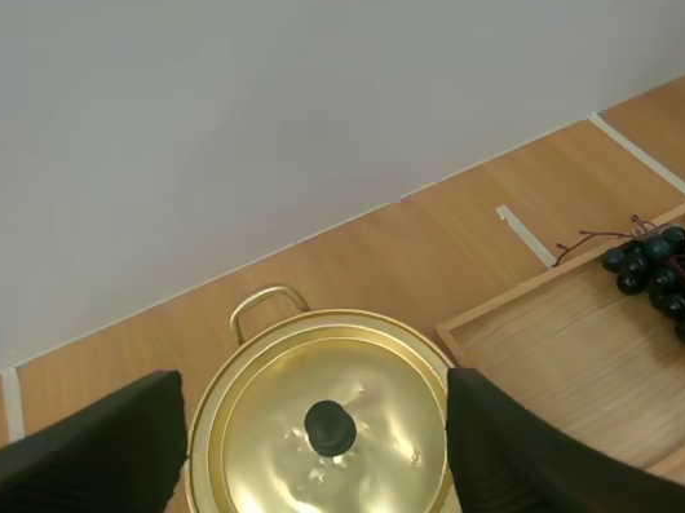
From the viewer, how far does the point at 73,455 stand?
3.19 inches

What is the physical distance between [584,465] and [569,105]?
0.517 metres

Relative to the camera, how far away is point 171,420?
11.6 cm

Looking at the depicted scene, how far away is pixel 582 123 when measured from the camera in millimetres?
532

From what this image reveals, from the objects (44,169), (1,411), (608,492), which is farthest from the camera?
(1,411)

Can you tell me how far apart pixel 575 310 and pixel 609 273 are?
5.0 cm

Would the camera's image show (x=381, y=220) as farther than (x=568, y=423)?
Yes

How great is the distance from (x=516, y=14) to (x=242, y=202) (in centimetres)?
26.5

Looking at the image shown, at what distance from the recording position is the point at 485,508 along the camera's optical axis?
0.297ft

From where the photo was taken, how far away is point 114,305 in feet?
1.422

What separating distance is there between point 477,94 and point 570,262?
6.57 inches

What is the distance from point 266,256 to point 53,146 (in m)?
0.204

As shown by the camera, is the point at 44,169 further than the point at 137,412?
Yes

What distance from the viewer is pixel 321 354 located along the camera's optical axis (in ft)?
1.090

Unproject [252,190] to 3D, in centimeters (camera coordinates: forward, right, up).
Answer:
(40.8, -7.1, 5.3)

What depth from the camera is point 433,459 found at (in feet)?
0.923

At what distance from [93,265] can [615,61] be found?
0.516m

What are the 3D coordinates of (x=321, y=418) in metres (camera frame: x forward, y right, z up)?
(0.273, -0.011, -0.088)

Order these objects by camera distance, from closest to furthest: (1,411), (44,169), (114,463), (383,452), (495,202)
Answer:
1. (114,463)
2. (383,452)
3. (44,169)
4. (1,411)
5. (495,202)

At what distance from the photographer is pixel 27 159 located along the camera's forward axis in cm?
31.0

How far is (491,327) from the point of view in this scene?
39.4 cm

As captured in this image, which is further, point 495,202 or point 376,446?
point 495,202

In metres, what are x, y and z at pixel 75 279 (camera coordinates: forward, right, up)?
(0.395, -0.205, -0.018)
